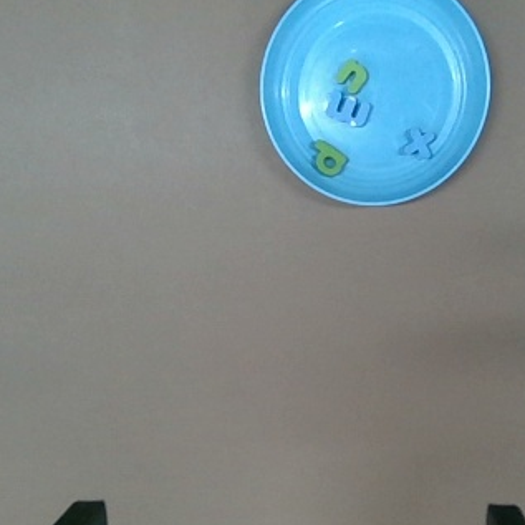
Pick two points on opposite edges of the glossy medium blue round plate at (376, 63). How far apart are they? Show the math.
Real span ≈ 19.9 cm
Edges: (260, 86), (489, 86)
Span in pixels = 489 - 260 = 229 px
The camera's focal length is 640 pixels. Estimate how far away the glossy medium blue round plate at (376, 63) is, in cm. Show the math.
Depth = focal length * real span / span in pixels = 640 * 19.9 / 229 = 55.6 cm
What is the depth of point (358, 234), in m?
0.606
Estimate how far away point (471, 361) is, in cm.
62.8
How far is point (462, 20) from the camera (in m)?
0.544
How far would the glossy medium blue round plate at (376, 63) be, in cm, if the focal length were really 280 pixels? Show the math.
Depth = focal length * real span / span in pixels = 280 * 19.9 / 229 = 24.3 cm
